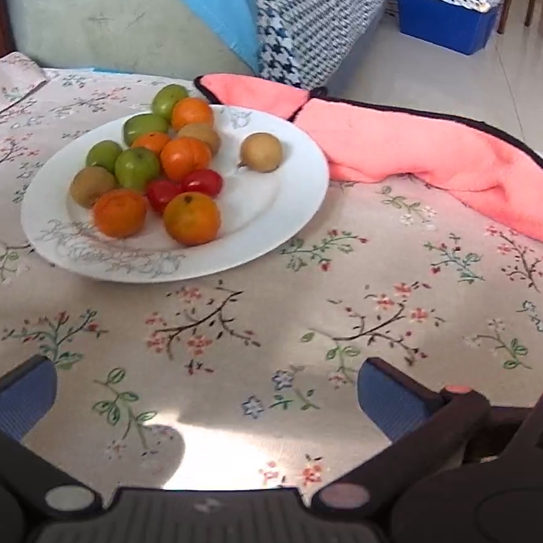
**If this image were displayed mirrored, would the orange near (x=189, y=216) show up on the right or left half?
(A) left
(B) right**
B

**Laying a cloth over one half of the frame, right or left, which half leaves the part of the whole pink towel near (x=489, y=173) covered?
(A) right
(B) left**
A

